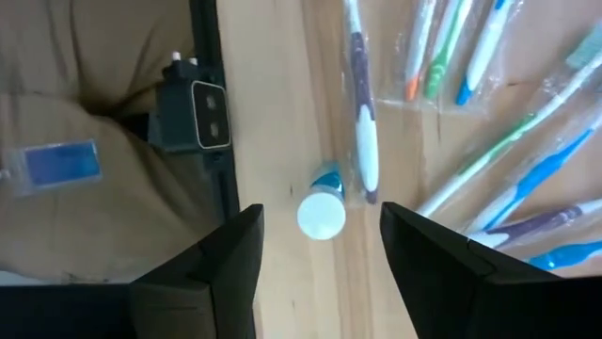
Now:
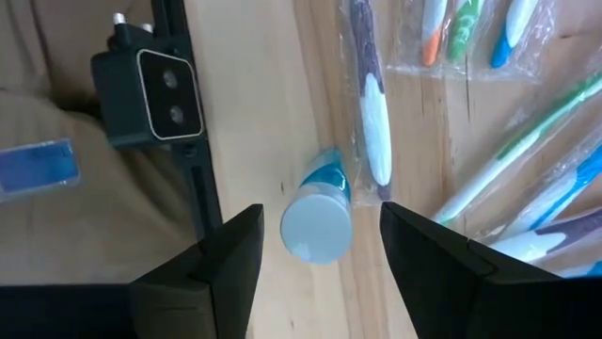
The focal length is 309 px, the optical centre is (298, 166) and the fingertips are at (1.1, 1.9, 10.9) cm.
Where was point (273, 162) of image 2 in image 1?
[284, 169]
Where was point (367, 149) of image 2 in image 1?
[360, 162]
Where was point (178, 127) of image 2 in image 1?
[214, 139]
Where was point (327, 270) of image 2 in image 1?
[324, 258]
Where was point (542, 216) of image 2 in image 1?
[492, 220]
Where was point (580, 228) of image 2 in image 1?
[519, 230]
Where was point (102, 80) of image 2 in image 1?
[162, 102]
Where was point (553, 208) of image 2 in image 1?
[500, 214]
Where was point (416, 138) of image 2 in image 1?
[398, 156]
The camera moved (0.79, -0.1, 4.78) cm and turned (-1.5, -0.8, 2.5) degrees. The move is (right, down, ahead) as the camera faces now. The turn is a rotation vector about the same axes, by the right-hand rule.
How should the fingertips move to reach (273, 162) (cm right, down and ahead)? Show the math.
Same point in image 1: (284, 169)
Lens distortion: small
Without the rotation = (284, 169) rotated by (1.5, 0.8, -2.5) degrees = (288, 161)
Parallax in x = 288 - 273 = 15 px
Pixels from centre = 288 - 298 = -10 px
Depth = (focal length × move right - pixels from centre × move ahead) / parallax = (309 × 0.79 - (-10) × 4.78) / 15 = (244.11 - (-47.8)) / 15 = 291.91 / 15 = 19.5 cm
Right of the camera = (x - centre x) × depth / focal length = (273 - 298) × 19.5 / 309 = -1.6 cm
Down from the camera = (y - centre y) × depth / focal length = (162 - 166) × 19.5 / 309 = -0.3 cm
From the fingertips = (right, down, depth) - fingertips = (-1.6, -0.3, 19.5) - (1.1, 1.9, 10.9) = (-2.7, -2.2, 8.6) cm
Between the fingers? no
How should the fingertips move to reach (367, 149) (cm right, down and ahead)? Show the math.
Same point in image 1: (360, 162)
Lens distortion: small
Without the rotation = (360, 162) rotated by (1.5, 0.8, -2.5) degrees = (364, 151)
Parallax in x = 364 - 367 = -3 px, too small to triangulate
Depth by eye ≈ 17.6 cm
Right of the camera = (x - centre x) × depth / focal length = (367 - 298) × 17.6 / 309 = 3.9 cm
Down from the camera = (y - centre y) × depth / focal length = (149 - 166) × 17.6 / 309 = -1.0 cm
From the fingertips = (right, down, depth) - fingertips = (3.9, -1.0, 17.6) - (1.1, 1.9, 10.9) = (2.8, -2.9, 6.7) cm
Between the fingers? no
